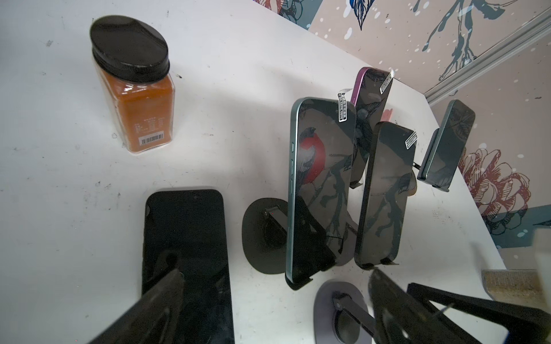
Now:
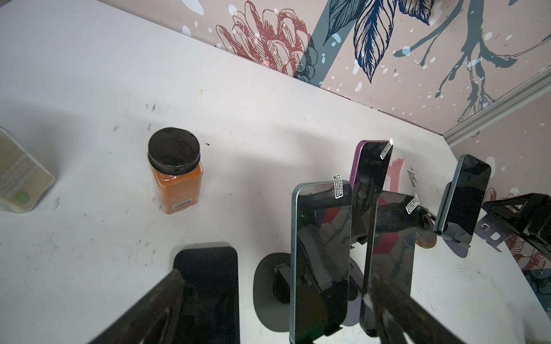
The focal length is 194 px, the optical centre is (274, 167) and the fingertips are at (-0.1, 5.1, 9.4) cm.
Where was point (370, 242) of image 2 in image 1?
[369, 181]
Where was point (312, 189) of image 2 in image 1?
[315, 105]
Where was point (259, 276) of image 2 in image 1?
[248, 221]
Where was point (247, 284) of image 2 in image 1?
[235, 229]
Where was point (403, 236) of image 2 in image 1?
[400, 175]
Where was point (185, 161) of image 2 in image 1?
[149, 61]
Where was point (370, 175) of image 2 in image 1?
[368, 111]
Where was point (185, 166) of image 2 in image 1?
[149, 70]
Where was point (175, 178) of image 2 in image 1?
[136, 89]
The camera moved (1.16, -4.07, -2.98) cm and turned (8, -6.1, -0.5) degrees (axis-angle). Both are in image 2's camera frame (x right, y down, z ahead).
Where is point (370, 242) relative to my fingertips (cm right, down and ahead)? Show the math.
Same point in image 1: (369, 181)
Lens distortion: small, but non-square pixels can throw off triangulation
Depth ≈ 21.3 cm
Right of the camera ≈ 10.6 cm
Down from the camera ≈ 7.7 cm
Offset = (right, down, depth) − fingertips = (10.6, 7.7, 21.3) − (-0.1, 5.1, 9.4) = (10.7, 2.6, 11.9) cm
Between the fingers? no
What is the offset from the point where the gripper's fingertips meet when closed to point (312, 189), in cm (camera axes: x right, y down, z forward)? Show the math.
Same point in image 1: (315, 105)
Lens distortion: small, but non-square pixels can throw off triangulation
Depth ≈ 17.4 cm
Right of the camera ≈ 3.5 cm
Down from the camera ≈ 1.8 cm
Offset = (right, down, depth) − fingertips = (3.5, 1.8, 17.4) − (-0.1, 5.1, 9.4) = (3.6, -3.3, 8.0) cm
Between the fingers? no
